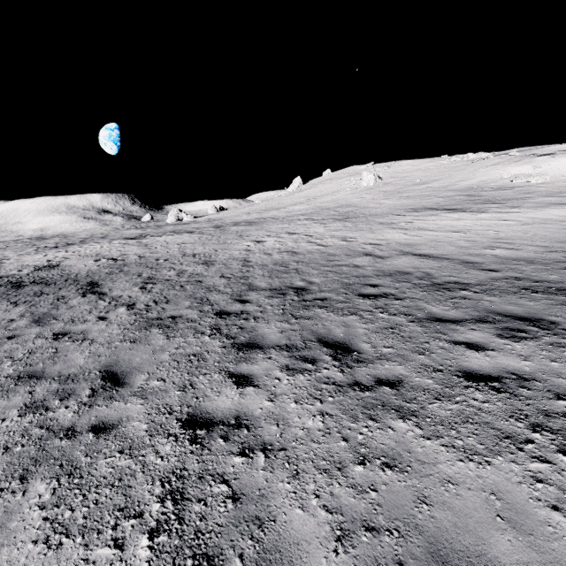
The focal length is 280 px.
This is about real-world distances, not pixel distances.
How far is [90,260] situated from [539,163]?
43.5m

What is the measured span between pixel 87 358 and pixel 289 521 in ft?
17.6

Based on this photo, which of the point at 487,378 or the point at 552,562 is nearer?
the point at 552,562

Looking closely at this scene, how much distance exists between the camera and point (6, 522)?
2730 mm

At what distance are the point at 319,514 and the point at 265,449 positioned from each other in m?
0.92

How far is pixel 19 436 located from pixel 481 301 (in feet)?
30.5

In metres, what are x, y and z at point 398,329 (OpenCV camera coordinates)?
(2.43, 0.98, 5.97)

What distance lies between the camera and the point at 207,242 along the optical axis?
22.7 m

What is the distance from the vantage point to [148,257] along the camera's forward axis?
61.6 feet

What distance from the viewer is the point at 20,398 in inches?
185

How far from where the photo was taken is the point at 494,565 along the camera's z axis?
211 cm

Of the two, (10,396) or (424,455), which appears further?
(10,396)

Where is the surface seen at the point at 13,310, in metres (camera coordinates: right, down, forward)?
(-9.31, 0.96, 9.78)

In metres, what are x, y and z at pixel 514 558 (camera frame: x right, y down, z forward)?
(1.75, 2.08, 2.14)

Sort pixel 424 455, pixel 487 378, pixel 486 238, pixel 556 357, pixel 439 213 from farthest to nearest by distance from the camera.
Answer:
pixel 439 213
pixel 486 238
pixel 556 357
pixel 487 378
pixel 424 455

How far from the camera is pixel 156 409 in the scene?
4.14 m

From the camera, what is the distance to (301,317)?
7074 mm

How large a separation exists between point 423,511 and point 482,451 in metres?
1.06

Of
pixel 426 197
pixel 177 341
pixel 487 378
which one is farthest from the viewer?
pixel 426 197

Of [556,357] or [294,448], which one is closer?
[294,448]

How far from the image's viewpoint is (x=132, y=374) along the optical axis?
5.13 metres

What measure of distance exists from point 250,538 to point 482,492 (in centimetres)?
215

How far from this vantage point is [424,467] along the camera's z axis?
291cm
